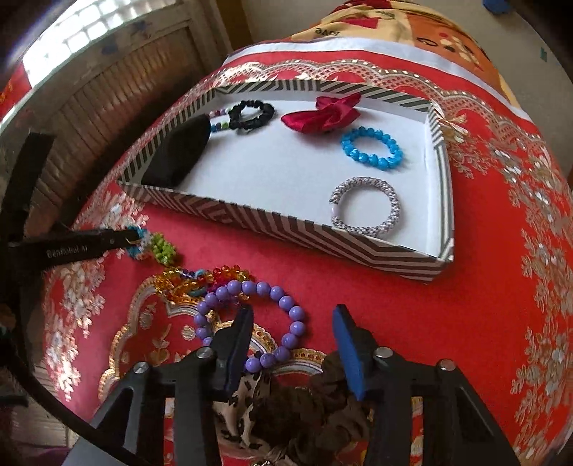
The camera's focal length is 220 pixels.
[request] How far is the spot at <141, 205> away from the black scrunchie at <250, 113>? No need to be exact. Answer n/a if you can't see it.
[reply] 8 in
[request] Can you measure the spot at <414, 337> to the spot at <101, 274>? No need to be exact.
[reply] 12 in
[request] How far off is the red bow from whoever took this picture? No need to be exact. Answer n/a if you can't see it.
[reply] 8 in
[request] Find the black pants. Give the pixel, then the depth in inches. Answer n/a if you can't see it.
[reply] n/a
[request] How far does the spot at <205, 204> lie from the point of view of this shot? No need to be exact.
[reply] 6 in
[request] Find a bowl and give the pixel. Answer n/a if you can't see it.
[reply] n/a
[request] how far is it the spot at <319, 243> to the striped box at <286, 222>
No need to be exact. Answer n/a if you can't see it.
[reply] 1 in
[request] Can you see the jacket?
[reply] nope
